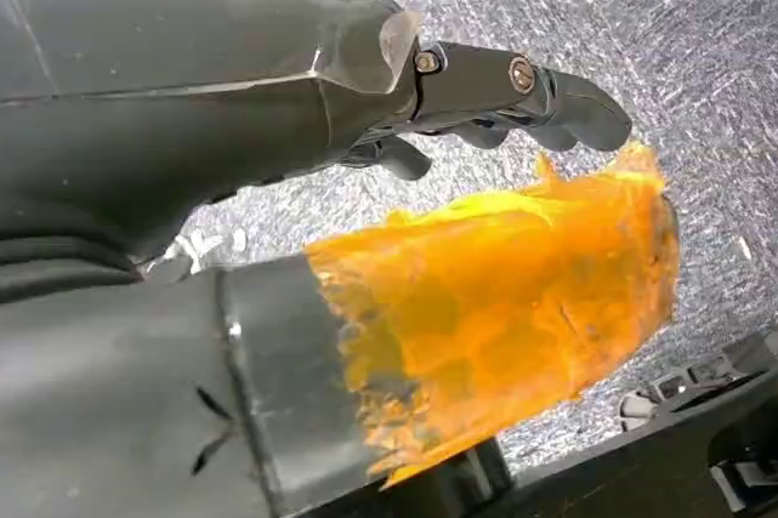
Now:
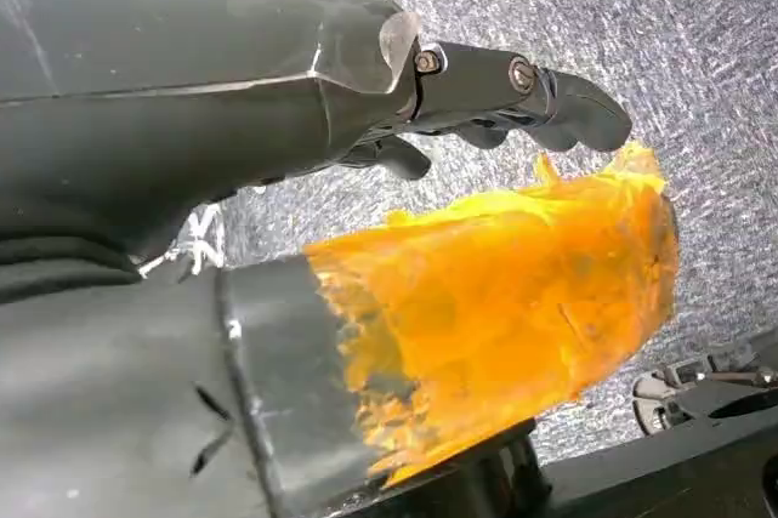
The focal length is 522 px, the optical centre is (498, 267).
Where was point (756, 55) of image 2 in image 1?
[700, 81]
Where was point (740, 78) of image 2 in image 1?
[688, 103]
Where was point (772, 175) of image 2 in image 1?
[728, 190]
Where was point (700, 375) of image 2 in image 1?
[682, 388]
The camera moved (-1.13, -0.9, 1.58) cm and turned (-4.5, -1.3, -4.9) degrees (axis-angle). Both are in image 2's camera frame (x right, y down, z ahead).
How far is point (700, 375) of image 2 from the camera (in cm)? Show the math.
In image 1: (682, 388)
Lens distortion: small
With the camera's turn undone = (682, 388) rotated by (4.5, 1.3, 4.9) degrees = (683, 362)
Disparity in x = 683 − 700 = -17 px
Pixels from centre = 683 − 498 = 185 px
Depth = (focal length × move right − pixels from centre × move ahead) ÷ disparity = (522 × (-1.13) − 185 × 1.58) ÷ (-17) = (-589.86 − 292.3) ÷ (-17) = -882.16 ÷ (-17) = 51.9 cm
